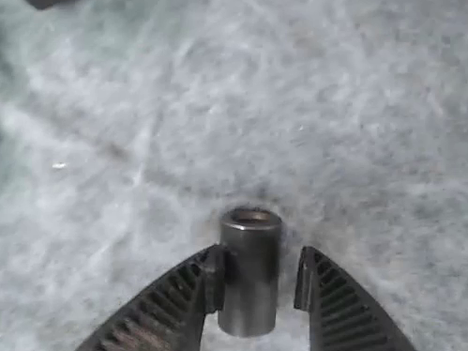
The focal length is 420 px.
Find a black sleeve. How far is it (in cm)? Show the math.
Position in the image: (250, 278)
Endpoints: (244, 336), (252, 207)
Size in pixels = sqrt((252 - 244)^2 + (336 - 207)^2) = 129 px
Physical size ≈ 3.7 cm
Depth = focal length * physical size / size in pixels = 420 * 3.7 / 129 = 12.0 cm
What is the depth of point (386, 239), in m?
0.131
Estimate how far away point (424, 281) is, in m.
0.134
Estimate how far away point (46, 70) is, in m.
0.124
